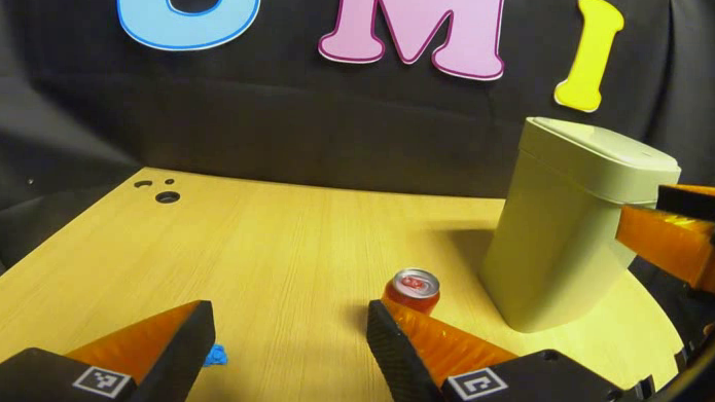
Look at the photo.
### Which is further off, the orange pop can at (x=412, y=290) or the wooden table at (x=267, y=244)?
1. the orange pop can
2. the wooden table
2

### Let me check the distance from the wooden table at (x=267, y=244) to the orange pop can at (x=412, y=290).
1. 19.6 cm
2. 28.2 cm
2

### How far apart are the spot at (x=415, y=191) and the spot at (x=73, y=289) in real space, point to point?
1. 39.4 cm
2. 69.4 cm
2

